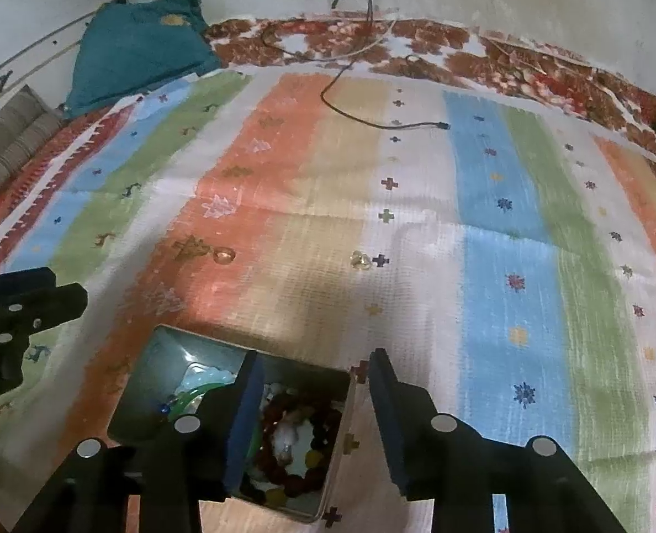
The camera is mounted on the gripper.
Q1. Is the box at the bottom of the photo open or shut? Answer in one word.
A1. Open

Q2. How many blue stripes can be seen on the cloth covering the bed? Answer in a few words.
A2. Two blue stripes

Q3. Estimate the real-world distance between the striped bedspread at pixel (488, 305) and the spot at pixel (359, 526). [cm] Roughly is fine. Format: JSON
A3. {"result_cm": 21}

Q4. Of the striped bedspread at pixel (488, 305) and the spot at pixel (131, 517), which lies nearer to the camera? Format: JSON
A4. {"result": "spot at pixel (131, 517)"}

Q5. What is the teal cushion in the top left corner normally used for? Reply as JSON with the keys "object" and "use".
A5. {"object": "teal cushion", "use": "resting the head or body on"}

